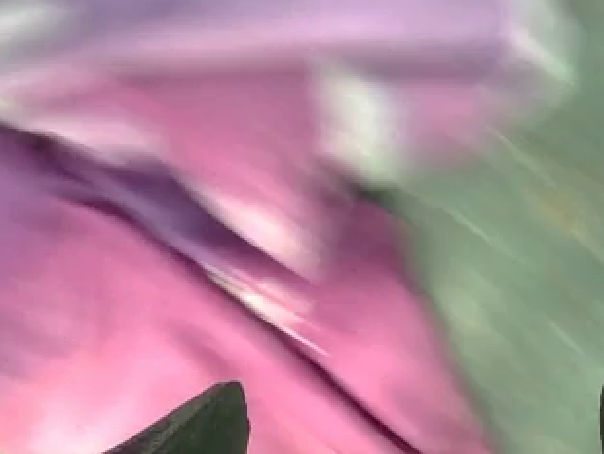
(1) What's the camera depth reading for pixel (398,2)? Reply in plain English.
Solution: Looks like 235 millimetres.
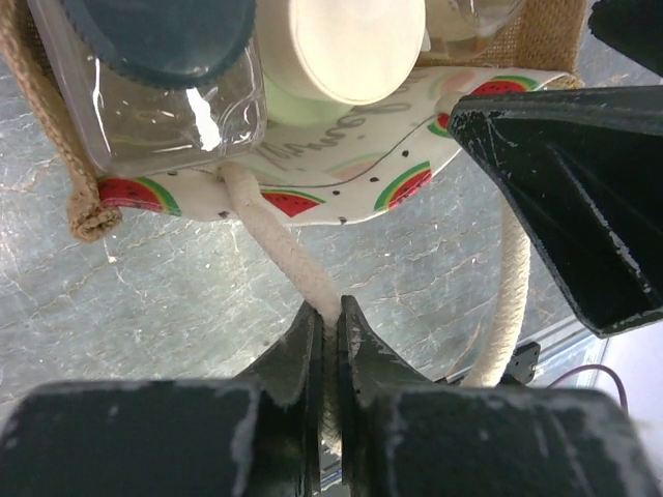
(2) What's the camera depth reading for pixel (554,203)? Reply in plain English.
Solution: Looks like 115 millimetres.
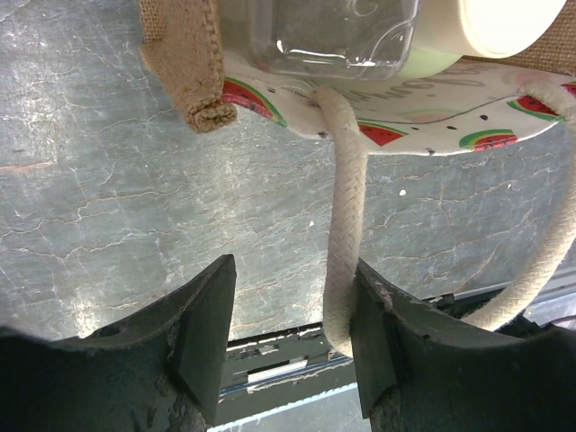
(3) What's the camera depth reading for pixel (399,229)? Reply in plain English.
Solution: Looks like 362 millimetres.
